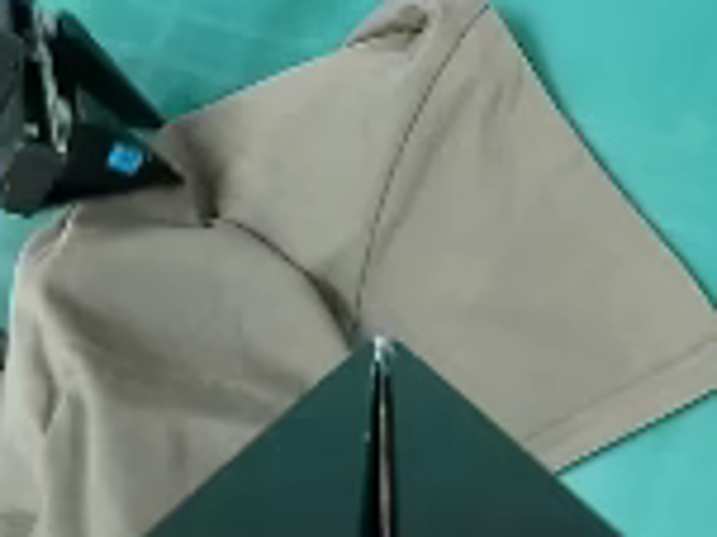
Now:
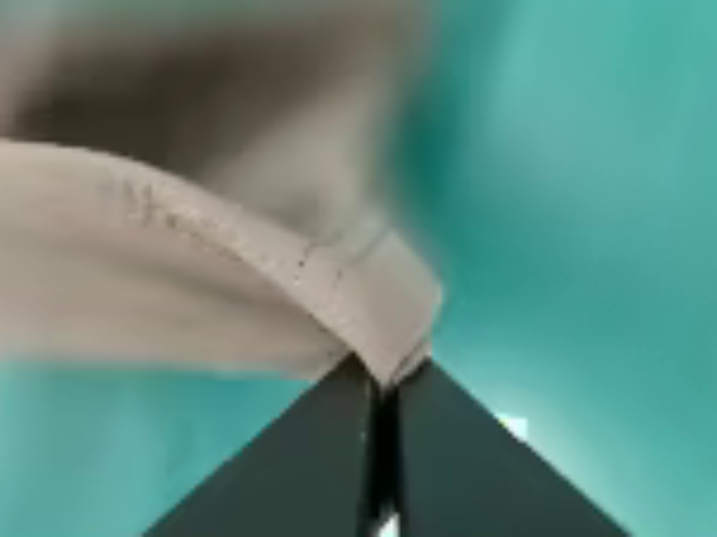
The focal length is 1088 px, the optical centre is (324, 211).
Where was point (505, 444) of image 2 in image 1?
on the gripper
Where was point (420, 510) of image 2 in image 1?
on the gripper
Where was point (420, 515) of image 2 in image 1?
on the gripper
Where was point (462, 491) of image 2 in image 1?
on the gripper
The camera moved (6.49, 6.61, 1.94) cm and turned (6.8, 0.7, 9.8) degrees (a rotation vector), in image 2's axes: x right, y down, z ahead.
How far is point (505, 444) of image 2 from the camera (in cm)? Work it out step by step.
Same point in image 1: it moves with the camera, so can't triangulate
Estimated depth ≈ 13.1 cm
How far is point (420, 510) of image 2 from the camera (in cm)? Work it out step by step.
Same point in image 1: it moves with the camera, so can't triangulate
Estimated depth ≈ 11.6 cm
